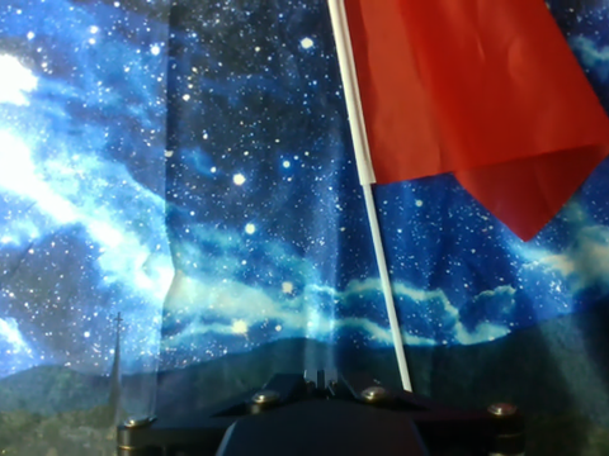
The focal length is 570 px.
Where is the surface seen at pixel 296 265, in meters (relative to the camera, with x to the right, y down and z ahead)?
(-0.006, 0.028, 0.427)

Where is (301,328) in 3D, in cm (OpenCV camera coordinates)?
(-0.2, 7.5, 42.8)

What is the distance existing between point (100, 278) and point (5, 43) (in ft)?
0.642

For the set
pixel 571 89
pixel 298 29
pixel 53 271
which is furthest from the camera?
pixel 53 271

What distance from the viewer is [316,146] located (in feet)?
1.384

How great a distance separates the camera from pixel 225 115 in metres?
0.431

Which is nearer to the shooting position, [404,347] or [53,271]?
[404,347]

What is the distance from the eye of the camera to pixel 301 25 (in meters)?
0.420

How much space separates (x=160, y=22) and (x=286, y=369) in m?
0.277

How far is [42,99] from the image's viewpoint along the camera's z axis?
451 mm

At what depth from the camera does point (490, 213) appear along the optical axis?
405 millimetres

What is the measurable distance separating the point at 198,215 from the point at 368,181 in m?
0.131

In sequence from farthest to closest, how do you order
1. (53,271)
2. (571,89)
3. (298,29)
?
(53,271) > (298,29) > (571,89)

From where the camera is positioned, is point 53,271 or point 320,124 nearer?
point 320,124

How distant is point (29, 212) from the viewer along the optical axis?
0.456 m

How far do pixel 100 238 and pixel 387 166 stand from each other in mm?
225

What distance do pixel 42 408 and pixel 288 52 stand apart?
0.333 m

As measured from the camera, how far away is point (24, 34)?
452mm

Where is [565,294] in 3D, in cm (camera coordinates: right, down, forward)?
(18.4, 4.7, 39.8)

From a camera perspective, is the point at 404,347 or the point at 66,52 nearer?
the point at 404,347

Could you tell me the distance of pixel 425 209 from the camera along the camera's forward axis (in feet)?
1.351

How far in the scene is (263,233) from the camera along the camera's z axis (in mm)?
430

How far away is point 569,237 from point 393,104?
155 mm
